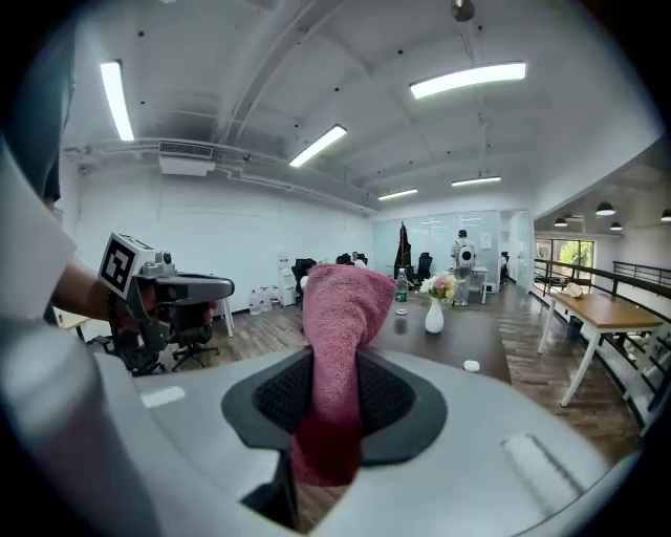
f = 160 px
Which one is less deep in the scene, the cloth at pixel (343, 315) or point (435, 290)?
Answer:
cloth at pixel (343, 315)
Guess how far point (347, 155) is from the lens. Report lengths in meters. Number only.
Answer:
3.33
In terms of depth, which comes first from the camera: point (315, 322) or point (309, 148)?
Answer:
point (315, 322)
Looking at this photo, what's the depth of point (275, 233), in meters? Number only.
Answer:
3.42
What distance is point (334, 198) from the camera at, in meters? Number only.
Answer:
4.09
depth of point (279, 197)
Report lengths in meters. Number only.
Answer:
3.45
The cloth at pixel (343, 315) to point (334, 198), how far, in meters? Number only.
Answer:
4.44
